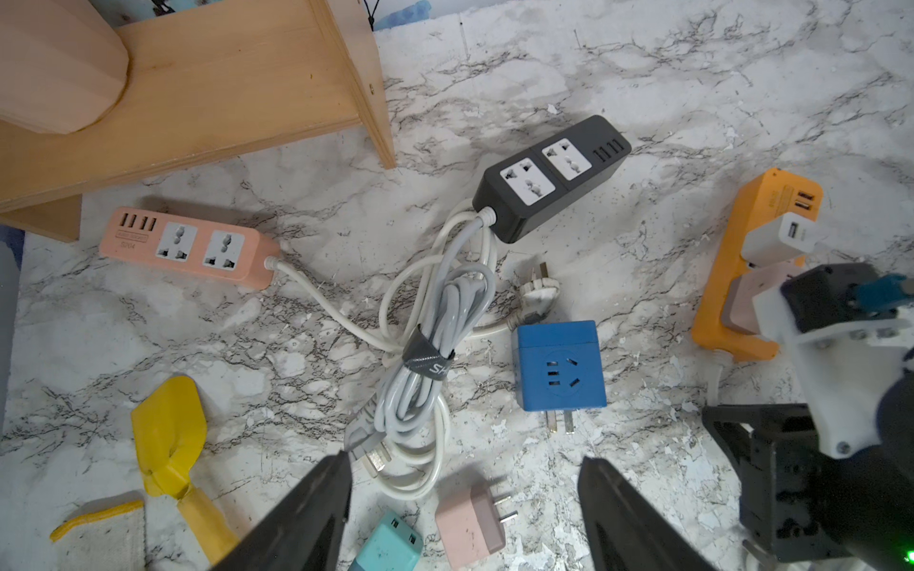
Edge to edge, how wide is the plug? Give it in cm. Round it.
3
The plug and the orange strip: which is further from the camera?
orange strip
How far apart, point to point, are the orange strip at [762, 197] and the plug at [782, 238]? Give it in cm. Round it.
6
